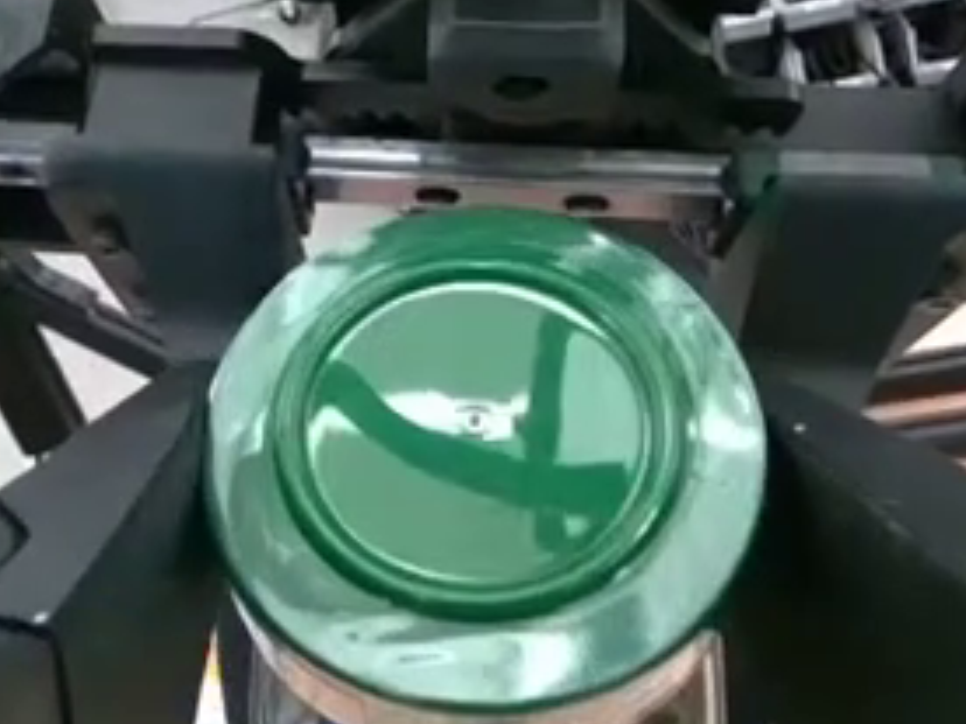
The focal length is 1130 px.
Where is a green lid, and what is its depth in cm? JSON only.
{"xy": [488, 424], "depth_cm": 8.6}
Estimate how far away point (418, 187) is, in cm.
15.5
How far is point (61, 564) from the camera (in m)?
0.07
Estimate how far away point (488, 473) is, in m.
0.08
